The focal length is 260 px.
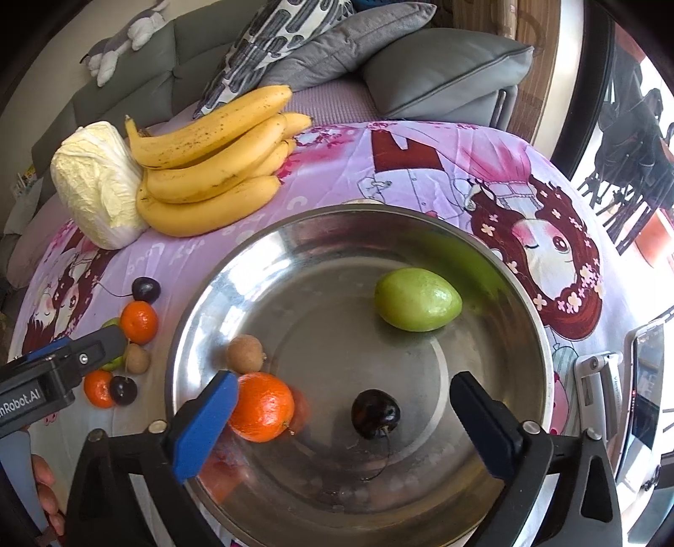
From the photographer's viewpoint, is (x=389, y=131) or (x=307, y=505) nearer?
(x=307, y=505)

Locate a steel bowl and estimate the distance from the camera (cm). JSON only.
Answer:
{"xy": [496, 261], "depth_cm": 15.0}

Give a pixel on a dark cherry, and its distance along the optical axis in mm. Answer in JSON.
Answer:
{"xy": [375, 412], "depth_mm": 124}

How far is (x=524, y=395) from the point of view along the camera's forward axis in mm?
120

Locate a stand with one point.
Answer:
(597,396)

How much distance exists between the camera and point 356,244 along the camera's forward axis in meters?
0.192

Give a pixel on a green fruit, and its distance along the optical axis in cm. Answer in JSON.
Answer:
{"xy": [416, 300], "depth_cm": 14.2}

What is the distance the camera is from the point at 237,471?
12.4 cm

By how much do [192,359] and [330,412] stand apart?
0.096 meters

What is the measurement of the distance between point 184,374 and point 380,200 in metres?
0.215

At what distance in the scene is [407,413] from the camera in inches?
5.64

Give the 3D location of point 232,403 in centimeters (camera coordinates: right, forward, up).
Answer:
(-4.7, 9.7, -4.6)

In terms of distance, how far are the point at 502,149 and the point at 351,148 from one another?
0.212 meters

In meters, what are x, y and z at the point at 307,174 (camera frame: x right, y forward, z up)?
(-0.039, 0.264, 0.136)

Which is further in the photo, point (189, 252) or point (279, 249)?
point (189, 252)

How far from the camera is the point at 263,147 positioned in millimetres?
214

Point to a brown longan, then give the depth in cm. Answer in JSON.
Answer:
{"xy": [244, 353], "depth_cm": 14.9}

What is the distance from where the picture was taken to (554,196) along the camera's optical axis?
21.5 centimetres

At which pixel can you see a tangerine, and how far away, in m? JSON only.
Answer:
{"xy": [261, 407], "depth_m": 0.119}

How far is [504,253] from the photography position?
0.183 m

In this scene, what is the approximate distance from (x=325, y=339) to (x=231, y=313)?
7.0 cm

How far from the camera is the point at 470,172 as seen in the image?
0.803ft

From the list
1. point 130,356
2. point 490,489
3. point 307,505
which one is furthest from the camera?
point 130,356
